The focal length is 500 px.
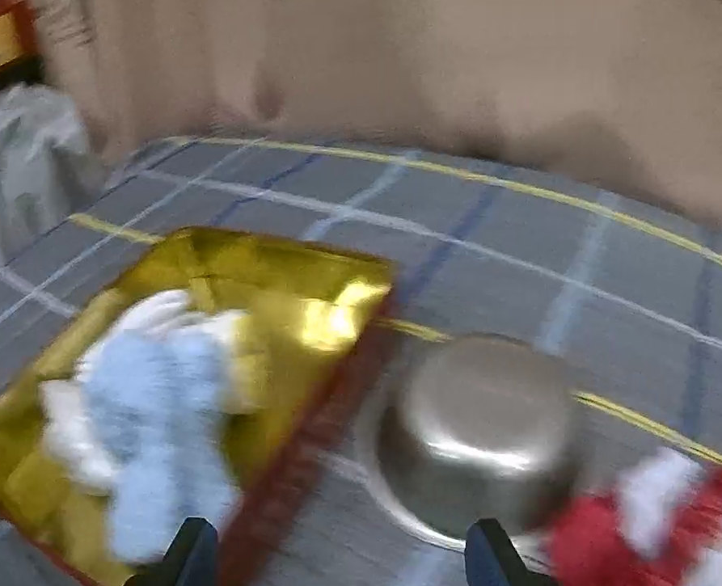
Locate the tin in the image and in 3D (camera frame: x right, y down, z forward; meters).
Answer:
(262, 263), at (-0.070, -0.023, 0.352)

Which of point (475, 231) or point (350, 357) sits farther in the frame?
point (475, 231)

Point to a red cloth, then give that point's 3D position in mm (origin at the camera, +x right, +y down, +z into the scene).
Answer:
[610,562], at (105, 104, 162)

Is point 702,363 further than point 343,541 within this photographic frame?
Yes

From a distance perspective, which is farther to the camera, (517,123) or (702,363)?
(517,123)

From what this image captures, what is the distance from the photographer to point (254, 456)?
0.251 metres

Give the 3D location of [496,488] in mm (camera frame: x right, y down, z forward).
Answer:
(60, 83, 200)

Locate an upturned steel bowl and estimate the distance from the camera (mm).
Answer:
(481, 433), 209 mm

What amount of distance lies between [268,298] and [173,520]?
0.195 meters

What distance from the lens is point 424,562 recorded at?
0.200 meters

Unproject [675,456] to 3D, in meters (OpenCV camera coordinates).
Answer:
(0.165, 0.075, 0.211)

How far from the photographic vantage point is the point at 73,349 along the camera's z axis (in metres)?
0.281

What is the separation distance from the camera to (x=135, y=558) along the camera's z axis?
0.557ft

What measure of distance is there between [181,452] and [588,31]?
44.7 cm

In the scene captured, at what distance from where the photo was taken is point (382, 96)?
20.38 inches

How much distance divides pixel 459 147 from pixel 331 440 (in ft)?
1.183

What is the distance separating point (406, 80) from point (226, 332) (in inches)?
14.17

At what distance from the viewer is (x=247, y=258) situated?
35.4 cm

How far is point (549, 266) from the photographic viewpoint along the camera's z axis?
371 mm

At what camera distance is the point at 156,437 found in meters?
0.194
